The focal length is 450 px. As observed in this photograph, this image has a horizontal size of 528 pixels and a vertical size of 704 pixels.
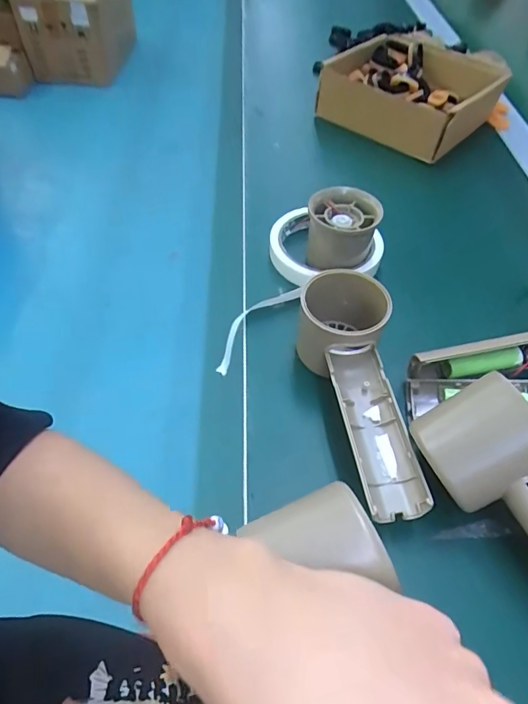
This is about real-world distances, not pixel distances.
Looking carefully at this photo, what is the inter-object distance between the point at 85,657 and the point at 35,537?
16.7cm

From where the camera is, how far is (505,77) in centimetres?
49.7

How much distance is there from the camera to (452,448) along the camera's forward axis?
0.243m

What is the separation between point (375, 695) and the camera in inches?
5.19

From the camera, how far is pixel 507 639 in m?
0.235

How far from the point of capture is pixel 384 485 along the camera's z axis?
24.9cm

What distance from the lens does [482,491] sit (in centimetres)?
23.5

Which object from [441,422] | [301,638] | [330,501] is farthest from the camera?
[441,422]

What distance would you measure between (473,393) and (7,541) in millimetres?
267

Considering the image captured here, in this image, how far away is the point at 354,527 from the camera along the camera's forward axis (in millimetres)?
200

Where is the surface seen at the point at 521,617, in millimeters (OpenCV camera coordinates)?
(135, 139, 238)

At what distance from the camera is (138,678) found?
327mm

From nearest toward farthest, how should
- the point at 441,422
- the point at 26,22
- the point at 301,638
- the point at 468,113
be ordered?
the point at 301,638 < the point at 441,422 < the point at 468,113 < the point at 26,22

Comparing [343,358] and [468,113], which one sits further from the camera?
[468,113]

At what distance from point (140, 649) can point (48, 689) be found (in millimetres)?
64

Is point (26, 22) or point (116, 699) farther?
point (26, 22)

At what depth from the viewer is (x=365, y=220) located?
0.358 meters

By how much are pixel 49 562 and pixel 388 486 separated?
0.183 meters

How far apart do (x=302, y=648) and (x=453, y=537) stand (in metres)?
0.151

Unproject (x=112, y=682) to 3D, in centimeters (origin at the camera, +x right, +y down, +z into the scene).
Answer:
(-10.7, 23.5, 32.3)

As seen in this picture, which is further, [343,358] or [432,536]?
[343,358]

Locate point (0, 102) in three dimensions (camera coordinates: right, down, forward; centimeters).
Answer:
(-83.9, -79.5, 144.9)

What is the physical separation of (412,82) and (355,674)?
1.976 ft
